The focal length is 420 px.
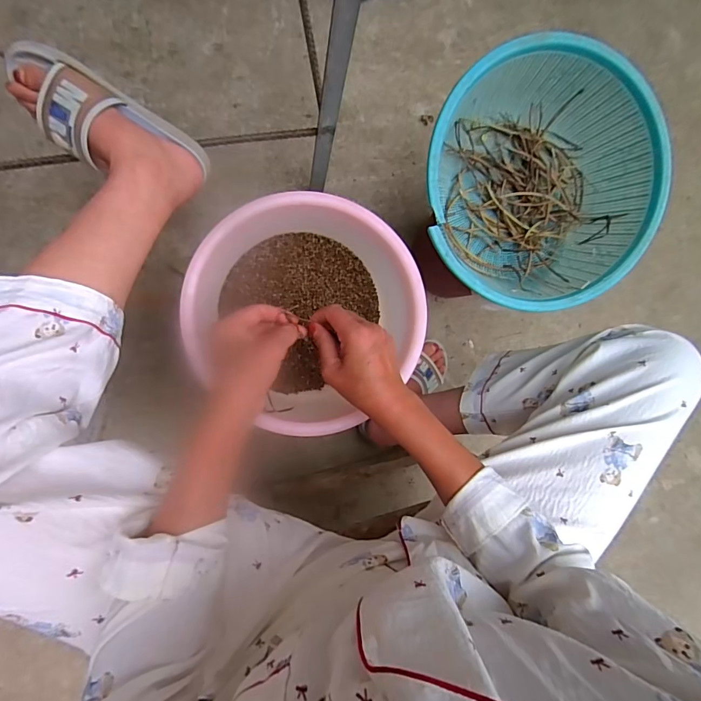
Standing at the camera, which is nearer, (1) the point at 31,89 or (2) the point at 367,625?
(2) the point at 367,625

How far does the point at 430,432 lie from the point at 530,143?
47.1 centimetres

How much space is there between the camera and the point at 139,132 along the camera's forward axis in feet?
1.67

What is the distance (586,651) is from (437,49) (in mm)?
996

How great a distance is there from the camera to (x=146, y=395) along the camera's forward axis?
0.80m

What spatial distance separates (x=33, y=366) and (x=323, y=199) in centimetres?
33.6

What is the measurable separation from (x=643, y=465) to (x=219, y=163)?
0.82m

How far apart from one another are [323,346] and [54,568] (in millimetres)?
284

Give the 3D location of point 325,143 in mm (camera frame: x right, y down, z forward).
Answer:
(-37, -309, 630)

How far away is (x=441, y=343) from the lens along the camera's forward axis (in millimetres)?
868

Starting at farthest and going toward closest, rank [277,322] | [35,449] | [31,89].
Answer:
[31,89], [277,322], [35,449]

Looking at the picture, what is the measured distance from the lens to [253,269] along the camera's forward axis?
54.5 centimetres

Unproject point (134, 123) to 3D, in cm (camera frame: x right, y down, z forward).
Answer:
(-26.3, -27.7, 51.6)

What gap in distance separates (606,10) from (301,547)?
1.21 metres

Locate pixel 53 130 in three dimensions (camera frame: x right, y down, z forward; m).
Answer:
(-0.351, -0.260, 0.499)

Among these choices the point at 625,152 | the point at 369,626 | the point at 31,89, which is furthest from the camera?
the point at 625,152

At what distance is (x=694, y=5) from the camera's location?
94.4 centimetres

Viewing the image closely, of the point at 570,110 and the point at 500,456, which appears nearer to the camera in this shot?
the point at 500,456

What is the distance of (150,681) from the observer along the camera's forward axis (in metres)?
0.30

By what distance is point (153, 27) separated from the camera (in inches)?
30.76

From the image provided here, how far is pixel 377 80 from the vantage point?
2.765 ft

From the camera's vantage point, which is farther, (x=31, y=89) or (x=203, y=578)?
(x=31, y=89)

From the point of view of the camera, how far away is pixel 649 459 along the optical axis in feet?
1.54
